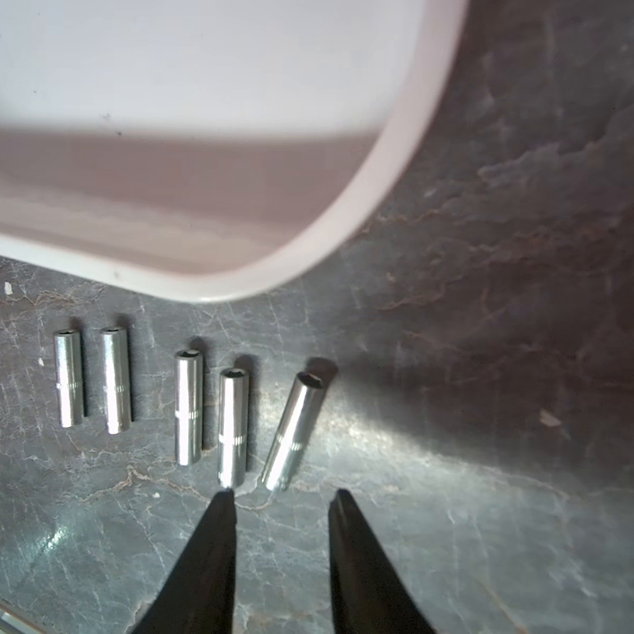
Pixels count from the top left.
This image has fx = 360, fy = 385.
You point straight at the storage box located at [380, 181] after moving two centimetres right and eight centimetres up.
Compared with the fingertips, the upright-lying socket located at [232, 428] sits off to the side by two centimetres left.
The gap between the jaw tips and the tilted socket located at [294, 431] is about four centimetres.
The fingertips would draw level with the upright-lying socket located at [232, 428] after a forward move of five centimetres.
